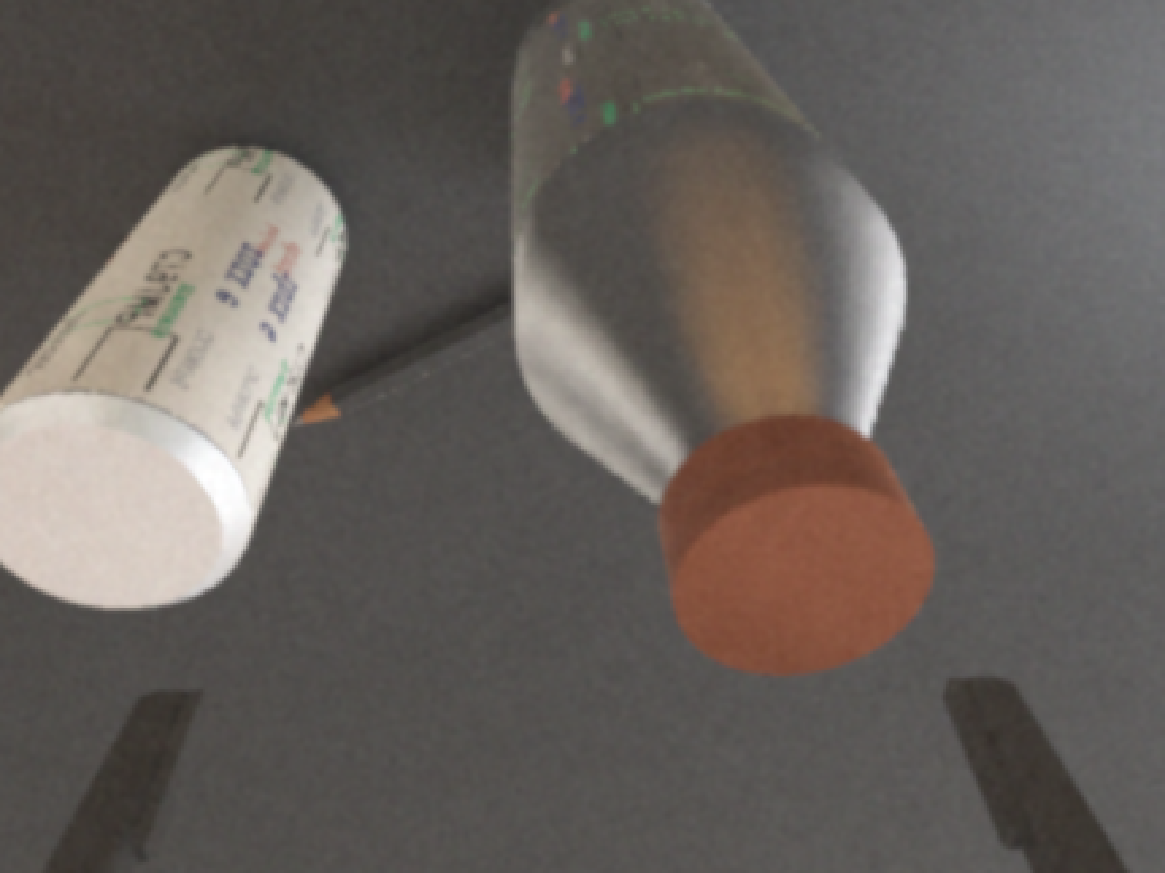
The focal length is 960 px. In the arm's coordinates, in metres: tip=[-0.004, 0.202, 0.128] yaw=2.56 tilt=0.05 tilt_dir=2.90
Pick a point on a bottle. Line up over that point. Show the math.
Bottle: at (712, 322)
Going straight down, the gripper lands at: (537, 173)
Offset right in the image ≈ 0.020 m
Offset up in the image ≈ 0.042 m (as if seen from straight overhead; perspective puts the point's pixel below the landing spot)
Image right, in the arm's axes = (cos(yaw), sin(yaw)) = (cos(2.56), sin(2.56)) = (-0.836, 0.549)
Image up, in the arm's axes = (-sin(yaw), cos(yaw)) = (-0.549, -0.836)
Move = offset right × image right + offset up × image up = 0.020 × (-0.836, 0.549) + 0.042 × (-0.549, -0.836) = (-0.040, -0.024) m
Target = tip + move = (-0.004, 0.202) + (-0.040, -0.024) = (-0.044, 0.178) m
Length of the move = √((-0.040)² + (-0.024)²) = 0.047 m
Lined up before moving (within 0.02 m)? 0.047 ≥ 0.02, so no
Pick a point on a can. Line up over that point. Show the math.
Can: at (163, 393)
Going straight down, the gripper lands at: (537, 173)
Offset right in the image ≈ -0.071 m
Offset up in the image ≈ 0.010 m (as if seen from straight overhead; perspective puts the point's pixel below the landing spot)
Image right, in the arm's axes = (cos(yaw), sin(yaw)) = (cos(2.56), sin(2.56)) = (-0.836, 0.549)
Image up, in the arm's axes = (-sin(yaw), cos(yaw)) = (-0.549, -0.836)
Move = offset right × image right + offset up × image up = -0.071 × (-0.836, 0.549) + 0.010 × (-0.549, -0.836) = (0.054, -0.047) m
Target = tip + move = (-0.004, 0.202) + (0.054, -0.047) = (0.050, 0.155) m
Length of the move = √(0.054² + (-0.047)²) = 0.072 m
Lined up before moving (within 0.02 m)? 0.072 ≥ 0.02, so no
